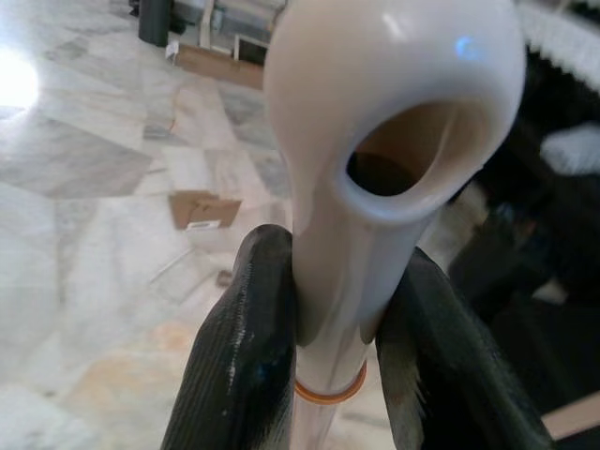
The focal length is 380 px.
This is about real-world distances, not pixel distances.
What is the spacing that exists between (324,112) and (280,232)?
0.032 metres

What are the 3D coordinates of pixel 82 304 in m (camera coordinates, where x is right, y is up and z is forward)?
(-0.480, -0.170, 0.816)

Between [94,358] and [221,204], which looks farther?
[221,204]

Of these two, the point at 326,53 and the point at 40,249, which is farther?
the point at 40,249

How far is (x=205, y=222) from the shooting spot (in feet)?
3.440

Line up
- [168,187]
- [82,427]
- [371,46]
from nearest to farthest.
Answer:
[371,46], [82,427], [168,187]

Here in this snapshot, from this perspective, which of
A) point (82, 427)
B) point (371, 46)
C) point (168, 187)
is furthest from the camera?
point (168, 187)

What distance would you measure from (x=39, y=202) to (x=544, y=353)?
127.1 centimetres

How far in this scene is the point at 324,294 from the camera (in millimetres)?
70

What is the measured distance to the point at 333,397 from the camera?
0.342 feet

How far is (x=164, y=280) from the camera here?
915 mm

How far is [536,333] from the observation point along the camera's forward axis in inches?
36.78

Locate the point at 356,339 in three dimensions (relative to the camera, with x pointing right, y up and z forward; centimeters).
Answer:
(1.1, -2.5, 8.2)

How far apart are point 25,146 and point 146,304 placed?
59.4 centimetres

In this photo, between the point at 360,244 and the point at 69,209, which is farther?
the point at 69,209

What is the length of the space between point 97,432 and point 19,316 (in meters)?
0.289

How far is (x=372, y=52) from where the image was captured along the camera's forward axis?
0.060 m

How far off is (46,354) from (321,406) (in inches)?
33.15

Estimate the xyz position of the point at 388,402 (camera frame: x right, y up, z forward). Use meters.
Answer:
(0.017, -0.037, 0.079)

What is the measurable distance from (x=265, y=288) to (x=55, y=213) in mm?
1055

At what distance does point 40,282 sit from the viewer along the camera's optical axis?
2.671ft

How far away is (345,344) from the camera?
3.25 inches

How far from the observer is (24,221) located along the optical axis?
886 millimetres
